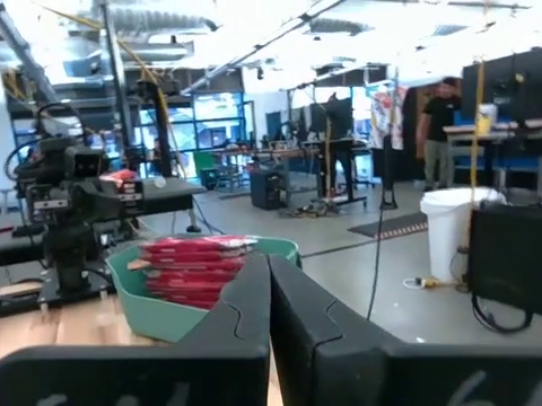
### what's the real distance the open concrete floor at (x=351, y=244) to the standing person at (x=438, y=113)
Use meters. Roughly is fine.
2.19 m

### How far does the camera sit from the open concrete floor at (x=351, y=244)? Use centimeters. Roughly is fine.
348 cm

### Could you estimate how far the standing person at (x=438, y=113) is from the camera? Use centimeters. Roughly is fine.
456 cm

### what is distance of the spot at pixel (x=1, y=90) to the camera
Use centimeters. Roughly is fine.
439 cm

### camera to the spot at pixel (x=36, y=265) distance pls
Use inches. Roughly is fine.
36 in

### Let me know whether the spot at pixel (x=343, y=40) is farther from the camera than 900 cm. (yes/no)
no

